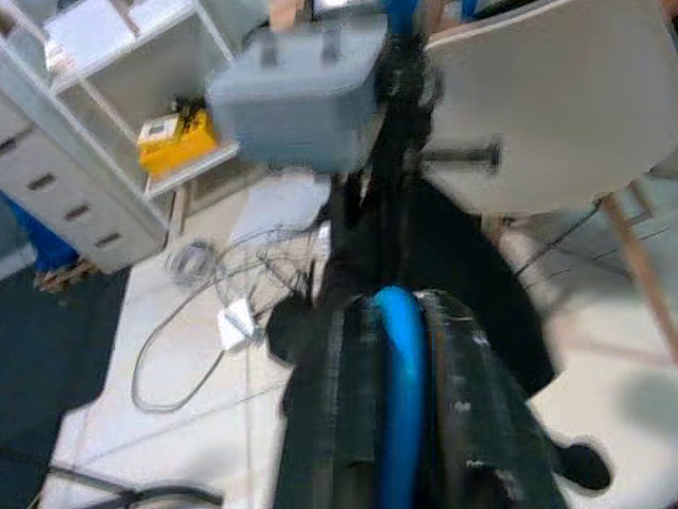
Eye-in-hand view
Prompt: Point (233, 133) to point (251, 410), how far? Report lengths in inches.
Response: 42.9 inches

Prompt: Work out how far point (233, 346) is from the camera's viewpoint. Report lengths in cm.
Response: 127.8 centimeters

